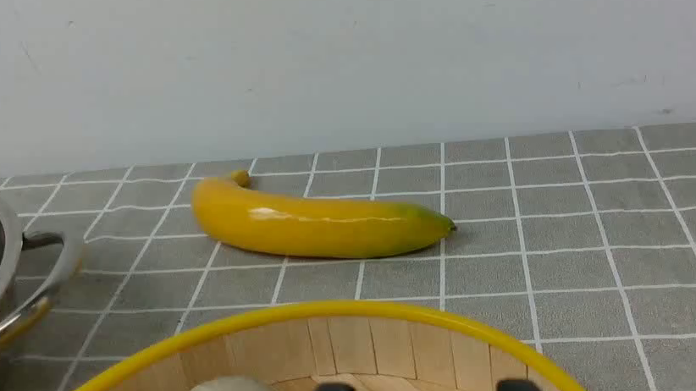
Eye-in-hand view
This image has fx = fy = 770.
the spot at pixel x=290, y=68 camera range = 552 millimeters
depth to the spot at pixel x=636, y=153 = 513 millimeters
depth at the spot at pixel x=461, y=181 = 518 millimeters
distance the spot at pixel x=477, y=62 to the spot at pixel x=163, y=110 = 232 millimeters
sensor-to-spot at pixel x=186, y=207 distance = 545 millimeters
the spot at pixel x=477, y=62 z-depth = 535 millimeters
the spot at pixel x=636, y=110 range from camera = 543 millimeters
lens-to-spot at pixel x=163, y=110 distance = 581 millimeters
